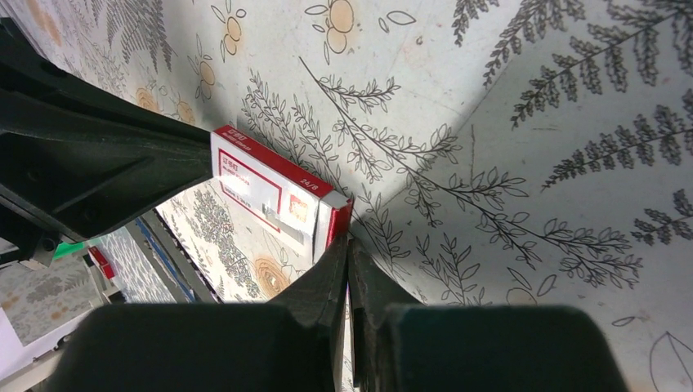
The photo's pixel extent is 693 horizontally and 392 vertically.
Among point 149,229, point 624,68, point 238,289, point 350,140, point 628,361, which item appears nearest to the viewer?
point 624,68

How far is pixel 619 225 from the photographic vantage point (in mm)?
83

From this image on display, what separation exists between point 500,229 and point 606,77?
4.7 centimetres

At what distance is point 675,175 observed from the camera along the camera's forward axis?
7.2 centimetres

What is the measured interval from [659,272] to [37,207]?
0.217 metres

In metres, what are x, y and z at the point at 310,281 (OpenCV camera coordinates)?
(-0.010, 0.021, 0.092)

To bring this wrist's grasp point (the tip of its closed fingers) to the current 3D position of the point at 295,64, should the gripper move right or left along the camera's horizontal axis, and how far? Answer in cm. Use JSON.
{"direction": "left", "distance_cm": 2.0}

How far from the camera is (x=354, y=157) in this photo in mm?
131

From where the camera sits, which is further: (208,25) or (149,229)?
(149,229)

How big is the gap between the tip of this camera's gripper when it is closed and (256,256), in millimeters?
96

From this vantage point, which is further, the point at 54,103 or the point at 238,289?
the point at 238,289

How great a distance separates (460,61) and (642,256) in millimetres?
64

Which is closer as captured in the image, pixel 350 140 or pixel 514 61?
pixel 514 61

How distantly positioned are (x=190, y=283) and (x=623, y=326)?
34.5cm

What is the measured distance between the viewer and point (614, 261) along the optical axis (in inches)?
3.42

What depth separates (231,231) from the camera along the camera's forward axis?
0.232 m

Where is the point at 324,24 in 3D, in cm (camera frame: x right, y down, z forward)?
(-0.8, -5.8, 11.5)

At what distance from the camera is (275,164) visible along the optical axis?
15.1cm

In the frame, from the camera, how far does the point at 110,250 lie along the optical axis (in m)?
0.594

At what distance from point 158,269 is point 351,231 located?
0.343 meters

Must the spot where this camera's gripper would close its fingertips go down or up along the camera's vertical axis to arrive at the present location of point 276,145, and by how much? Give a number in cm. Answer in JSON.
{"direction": "up", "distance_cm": 4.3}

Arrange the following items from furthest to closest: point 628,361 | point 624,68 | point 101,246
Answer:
point 101,246, point 628,361, point 624,68

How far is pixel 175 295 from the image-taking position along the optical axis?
0.401 metres

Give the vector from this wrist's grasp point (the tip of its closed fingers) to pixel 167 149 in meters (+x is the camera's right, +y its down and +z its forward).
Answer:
(-0.083, -0.042, 0.012)

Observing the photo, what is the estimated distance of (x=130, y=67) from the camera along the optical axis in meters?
0.234

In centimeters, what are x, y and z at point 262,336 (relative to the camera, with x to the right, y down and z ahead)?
(-0.8, 1.2, 3.2)

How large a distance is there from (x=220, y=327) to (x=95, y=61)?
332mm
